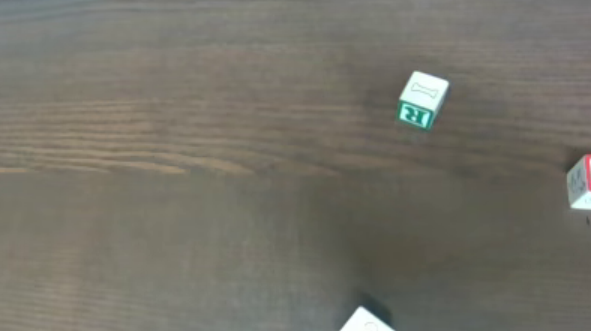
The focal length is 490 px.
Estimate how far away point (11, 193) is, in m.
0.467
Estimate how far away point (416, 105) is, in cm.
38.5
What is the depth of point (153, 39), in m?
0.503
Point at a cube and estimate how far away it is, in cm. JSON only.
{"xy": [425, 93], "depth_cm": 38.6}
